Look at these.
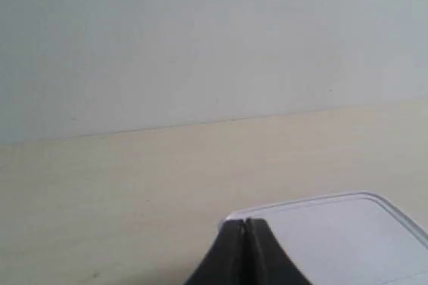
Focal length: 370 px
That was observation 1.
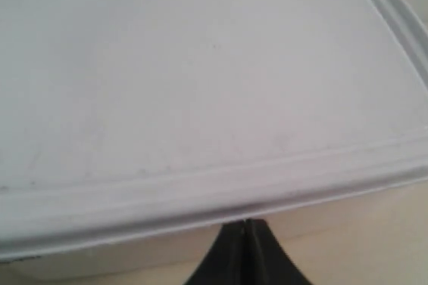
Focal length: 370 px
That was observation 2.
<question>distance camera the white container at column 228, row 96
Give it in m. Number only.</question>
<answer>0.132</answer>
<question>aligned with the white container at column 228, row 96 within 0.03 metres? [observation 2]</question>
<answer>Nope.</answer>
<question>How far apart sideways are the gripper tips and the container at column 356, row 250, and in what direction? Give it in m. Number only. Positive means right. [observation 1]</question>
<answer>0.096</answer>
